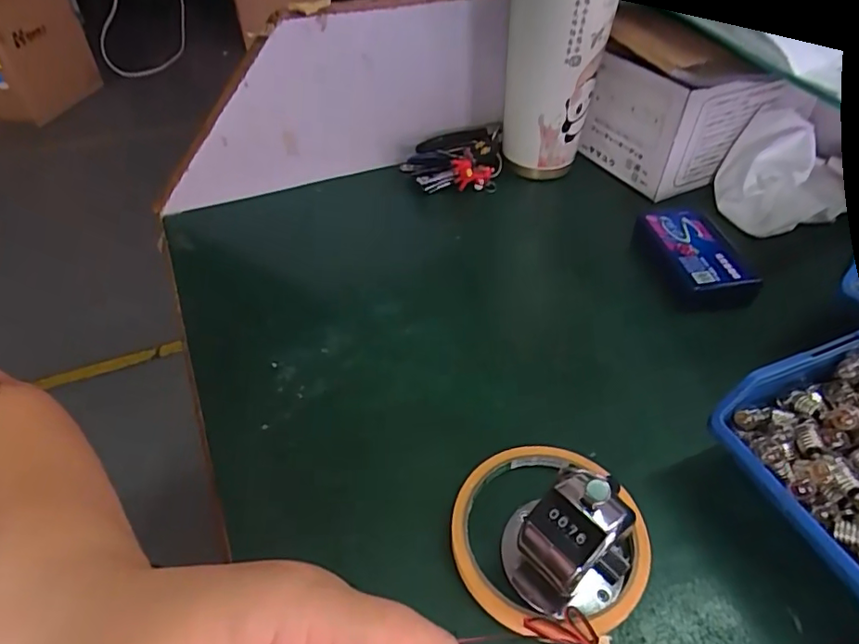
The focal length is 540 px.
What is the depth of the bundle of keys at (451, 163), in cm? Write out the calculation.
Edge pixels: (399, 166), (503, 164)
Physical size ≈ 9.2 cm
Size in the image = √((503 - 399)² + (166 - 164)²) = 104 px
Distance = focal length · physical size / size in the image = 540 · 9.2 / 104 = 47.8 cm
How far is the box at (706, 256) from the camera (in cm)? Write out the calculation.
Edge pixels: (639, 217), (759, 283)
Physical size ≈ 10.0 cm
Size in the image = √((759 - 639)² + (283 - 217)²) = 137 px
Distance = focal length · physical size / size in the image = 540 · 10.0 / 137 = 39.4 cm
